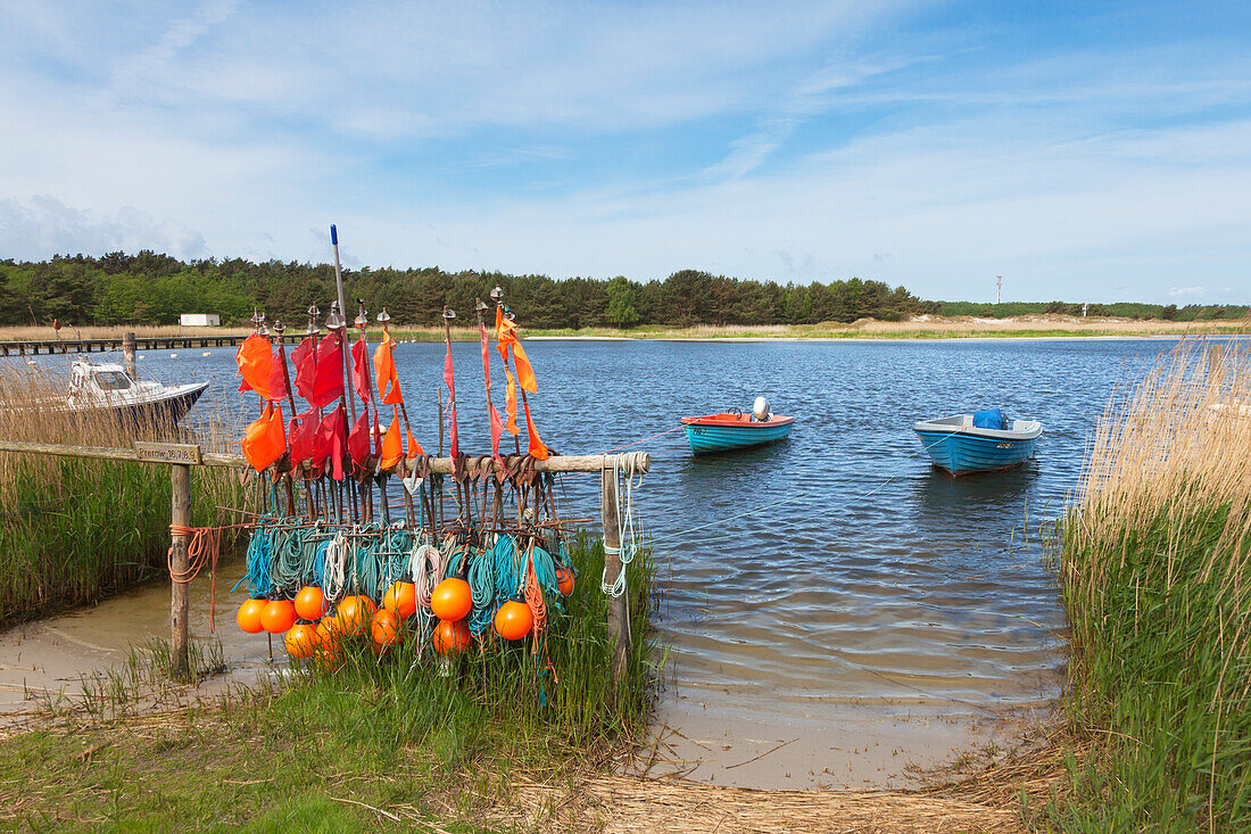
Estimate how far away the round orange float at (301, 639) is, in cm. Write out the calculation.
Edge pixels: (300, 623), (300, 659)
Actual span ~ 21.8 cm
Span in the image = 659 - 623 = 36 px
Focal length ~ 730 px
Depth = focal length * actual span / span in the image = 730 * 21.8 / 36 = 442.1 cm
